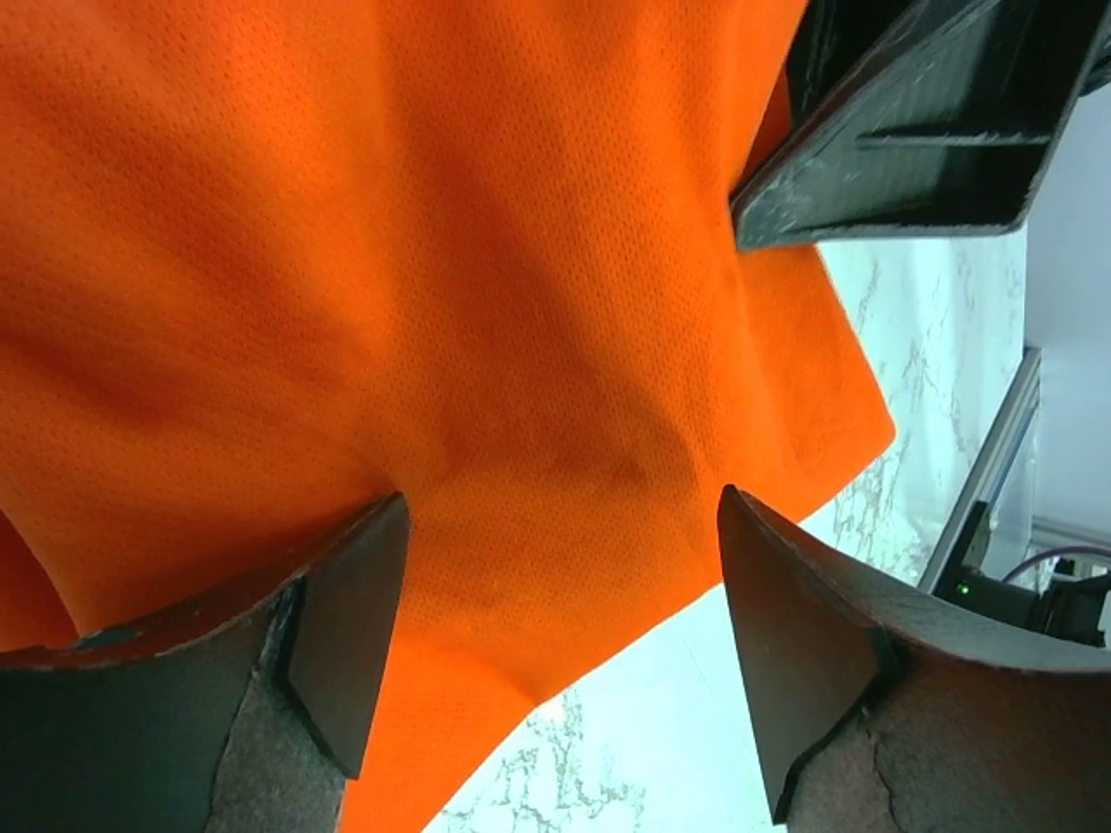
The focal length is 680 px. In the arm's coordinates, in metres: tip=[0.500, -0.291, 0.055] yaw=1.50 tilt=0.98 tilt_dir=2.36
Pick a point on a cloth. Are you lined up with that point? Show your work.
Cloth: pixel (341, 252)
Going straight down, the gripper lands at: (521, 491)
Gap right in the picture ≈ -0.039 m
Gap up in the picture ≈ 0.053 m
Picture right, in the arm's axes = (cos(yaw), sin(yaw)) = (cos(1.50), sin(1.50)) = (0.071, 0.997)
Picture up, in the arm's axes = (-sin(yaw), cos(yaw)) = (-0.997, 0.071)
Move = gap right × picture right + gap up × picture up = -0.039 × (0.071, 0.997) + 0.053 × (-0.997, 0.071) = (-0.056, -0.035) m
New position = tip + move = (0.500, -0.291) + (-0.056, -0.035) = (0.444, -0.326) m
Distance to move = √((-0.056)² + (-0.035)²) = 0.066 m
Lined up (within 0.02 m)? 0.066 ≥ 0.02, so no
